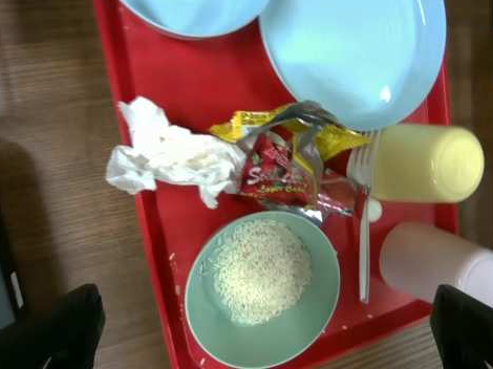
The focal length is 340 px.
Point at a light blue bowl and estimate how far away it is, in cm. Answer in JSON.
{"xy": [355, 42], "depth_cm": 30.4}
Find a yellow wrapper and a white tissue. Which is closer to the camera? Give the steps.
Yellow wrapper: pixel (336, 139), depth ≈ 26.6 cm
White tissue: pixel (172, 155), depth ≈ 22.8 cm
Comparison: 22.8 < 26.6
Closer: white tissue
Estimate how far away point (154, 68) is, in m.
0.252
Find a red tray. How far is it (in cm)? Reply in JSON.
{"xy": [208, 79], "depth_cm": 26.6}
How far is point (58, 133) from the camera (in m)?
0.235
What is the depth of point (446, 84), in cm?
33.0
